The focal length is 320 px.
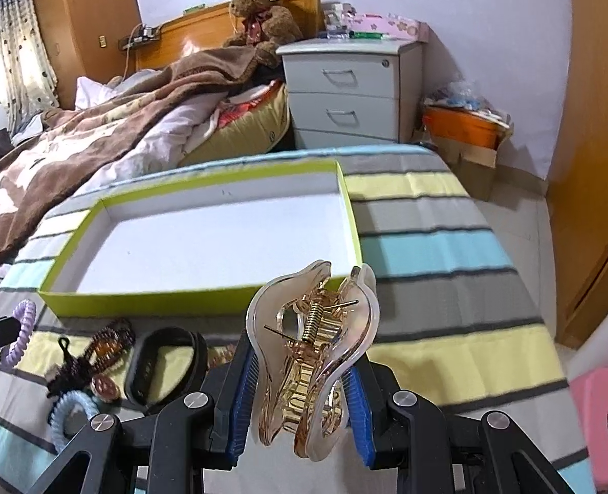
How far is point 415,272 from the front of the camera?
227 mm

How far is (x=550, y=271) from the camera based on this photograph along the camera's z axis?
2.666 ft

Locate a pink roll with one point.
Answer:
(606,429)

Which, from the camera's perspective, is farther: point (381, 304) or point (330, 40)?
point (330, 40)

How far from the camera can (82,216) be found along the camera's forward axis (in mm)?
359

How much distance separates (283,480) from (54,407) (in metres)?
0.175

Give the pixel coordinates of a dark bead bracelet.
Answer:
[110, 347]

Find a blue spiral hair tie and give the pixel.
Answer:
[66,411]

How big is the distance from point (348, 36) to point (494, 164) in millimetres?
682

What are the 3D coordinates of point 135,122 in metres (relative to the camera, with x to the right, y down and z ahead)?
(-0.535, -0.405, 0.850)

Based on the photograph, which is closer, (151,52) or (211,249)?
(211,249)

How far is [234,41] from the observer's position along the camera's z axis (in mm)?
1067

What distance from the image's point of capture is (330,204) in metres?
0.300

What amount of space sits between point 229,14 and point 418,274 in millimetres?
1682

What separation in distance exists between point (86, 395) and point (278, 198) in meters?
0.248

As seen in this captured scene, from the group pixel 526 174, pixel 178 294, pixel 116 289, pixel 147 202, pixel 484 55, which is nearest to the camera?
pixel 178 294

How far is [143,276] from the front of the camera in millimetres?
251

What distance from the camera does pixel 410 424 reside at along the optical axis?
6.4 cm

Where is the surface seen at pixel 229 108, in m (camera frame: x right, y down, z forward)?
(-0.238, -0.448, 0.929)

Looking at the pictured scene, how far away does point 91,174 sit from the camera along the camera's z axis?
60.2 centimetres

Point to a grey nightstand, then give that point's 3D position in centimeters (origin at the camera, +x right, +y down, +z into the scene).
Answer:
(350, 91), at (14.6, -48.2, 88.8)

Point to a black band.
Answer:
[169, 370]
